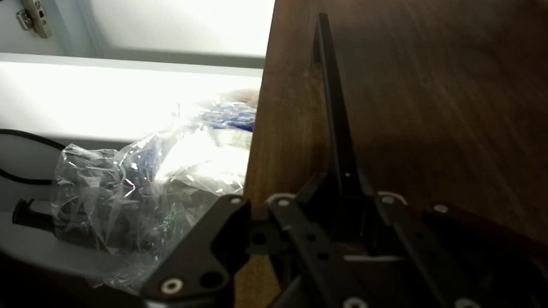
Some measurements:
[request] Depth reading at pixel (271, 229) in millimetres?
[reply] 109 mm
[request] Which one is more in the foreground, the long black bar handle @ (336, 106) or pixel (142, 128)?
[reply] The long black bar handle @ (336, 106)
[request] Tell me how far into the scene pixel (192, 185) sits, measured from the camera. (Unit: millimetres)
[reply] 250 mm
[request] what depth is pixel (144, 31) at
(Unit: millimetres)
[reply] 600 mm
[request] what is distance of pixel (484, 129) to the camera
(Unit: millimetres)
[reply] 229 mm
